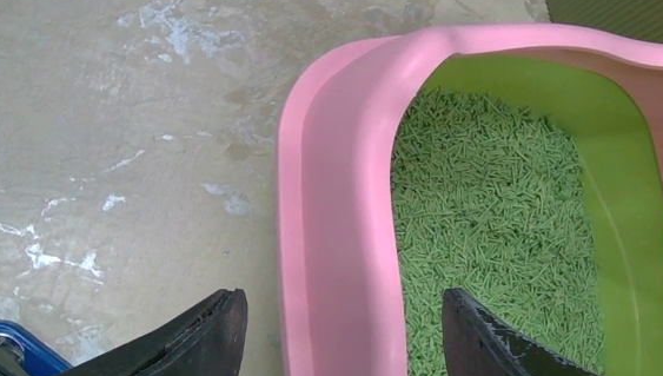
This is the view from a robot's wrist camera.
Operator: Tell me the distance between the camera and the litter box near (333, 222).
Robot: 9.0 in
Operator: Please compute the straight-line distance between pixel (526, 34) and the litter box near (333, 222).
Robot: 5.1 in
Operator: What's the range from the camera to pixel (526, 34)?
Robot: 9.5 in
